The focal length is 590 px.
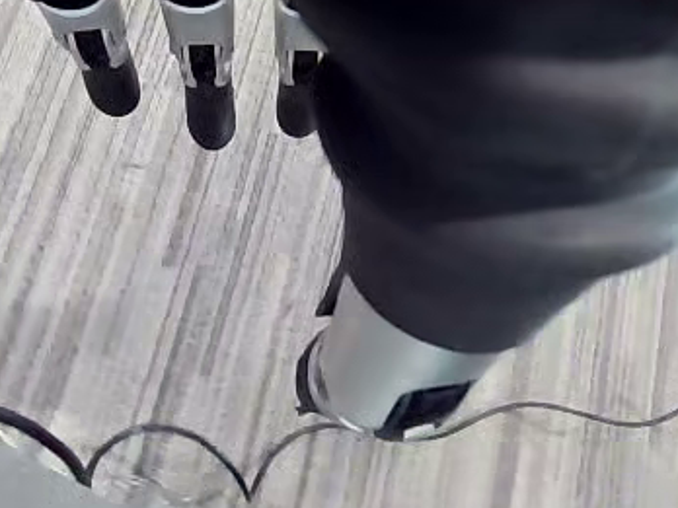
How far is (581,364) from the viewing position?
895mm

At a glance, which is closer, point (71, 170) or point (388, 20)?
point (388, 20)

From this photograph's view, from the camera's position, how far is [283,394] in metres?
0.682

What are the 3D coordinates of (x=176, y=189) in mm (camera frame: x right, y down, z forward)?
(-179, -70, 628)

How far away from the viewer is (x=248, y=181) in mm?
665

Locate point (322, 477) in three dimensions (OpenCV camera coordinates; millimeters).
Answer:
(-21, 258, 704)

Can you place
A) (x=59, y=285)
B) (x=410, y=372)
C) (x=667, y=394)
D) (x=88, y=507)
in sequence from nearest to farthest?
(x=410, y=372) < (x=88, y=507) < (x=59, y=285) < (x=667, y=394)

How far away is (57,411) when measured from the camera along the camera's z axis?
0.571 meters

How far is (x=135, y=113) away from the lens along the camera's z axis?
0.610 m

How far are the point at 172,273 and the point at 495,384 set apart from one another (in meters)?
0.460

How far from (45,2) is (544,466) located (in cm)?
88.5

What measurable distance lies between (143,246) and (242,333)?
14.8 centimetres

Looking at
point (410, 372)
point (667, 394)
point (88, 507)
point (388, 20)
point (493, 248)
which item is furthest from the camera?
point (667, 394)

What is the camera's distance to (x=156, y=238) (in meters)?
0.617

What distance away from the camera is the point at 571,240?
98mm

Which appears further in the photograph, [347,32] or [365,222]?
[365,222]

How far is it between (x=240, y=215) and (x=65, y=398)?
261 millimetres

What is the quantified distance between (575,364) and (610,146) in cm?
88.5

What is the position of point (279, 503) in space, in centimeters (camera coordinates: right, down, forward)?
(-6.9, 27.9, 68.0)

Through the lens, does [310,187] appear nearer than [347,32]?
No

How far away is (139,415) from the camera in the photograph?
60.8cm

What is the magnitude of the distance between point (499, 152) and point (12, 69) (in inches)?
24.42

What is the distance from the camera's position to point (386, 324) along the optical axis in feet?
0.440
